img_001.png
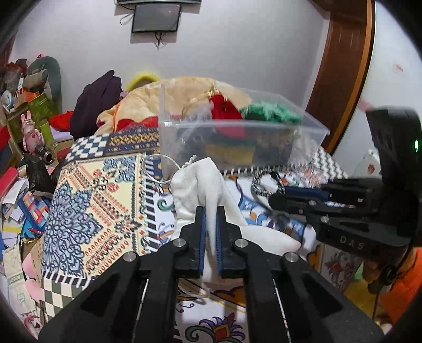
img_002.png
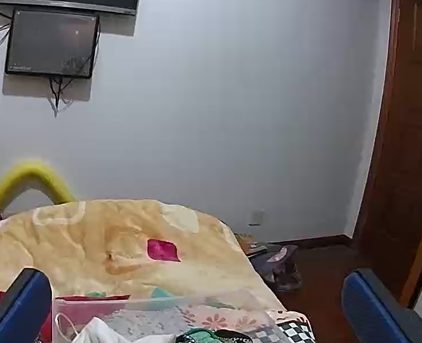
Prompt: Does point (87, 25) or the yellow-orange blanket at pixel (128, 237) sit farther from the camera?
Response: Point (87, 25) is deeper.

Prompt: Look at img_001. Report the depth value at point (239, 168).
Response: Depth: 0.215 metres.

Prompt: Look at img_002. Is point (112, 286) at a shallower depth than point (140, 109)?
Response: Yes

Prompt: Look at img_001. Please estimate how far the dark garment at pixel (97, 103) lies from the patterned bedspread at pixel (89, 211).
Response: Roughly 0.677 metres in a straight line.

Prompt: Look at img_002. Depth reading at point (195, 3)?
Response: It's about 1.618 metres away.

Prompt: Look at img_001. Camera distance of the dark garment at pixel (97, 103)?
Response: It's roughly 0.564 metres from the lens.

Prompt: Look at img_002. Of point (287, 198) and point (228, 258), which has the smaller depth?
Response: Point (228, 258) is closest.

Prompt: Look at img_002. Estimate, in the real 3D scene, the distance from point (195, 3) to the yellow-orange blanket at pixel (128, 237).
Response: That's roughly 1.253 metres.

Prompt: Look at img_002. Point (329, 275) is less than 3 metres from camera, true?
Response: Yes

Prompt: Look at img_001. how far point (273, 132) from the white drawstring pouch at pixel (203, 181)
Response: Roughly 0.114 metres.

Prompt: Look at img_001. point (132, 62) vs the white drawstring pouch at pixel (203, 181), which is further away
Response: I'd go with point (132, 62).

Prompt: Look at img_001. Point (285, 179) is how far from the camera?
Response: 0.217 metres from the camera.

